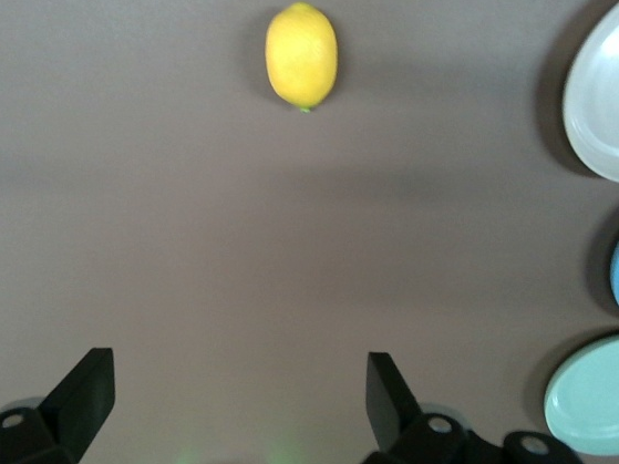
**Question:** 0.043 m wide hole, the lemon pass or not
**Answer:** No

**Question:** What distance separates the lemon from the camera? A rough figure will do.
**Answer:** 0.36 m

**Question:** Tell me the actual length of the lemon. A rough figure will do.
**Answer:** 0.09 m

